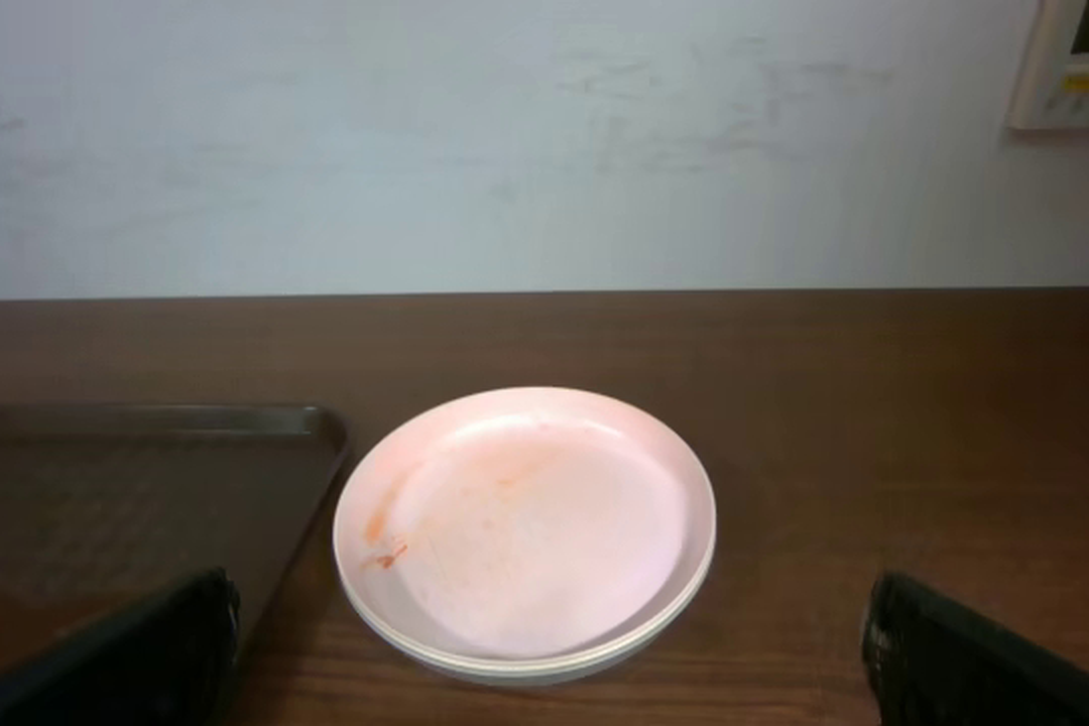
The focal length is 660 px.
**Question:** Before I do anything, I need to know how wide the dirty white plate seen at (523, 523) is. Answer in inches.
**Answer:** 7

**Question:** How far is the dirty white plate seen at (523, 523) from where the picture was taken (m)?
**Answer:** 0.34

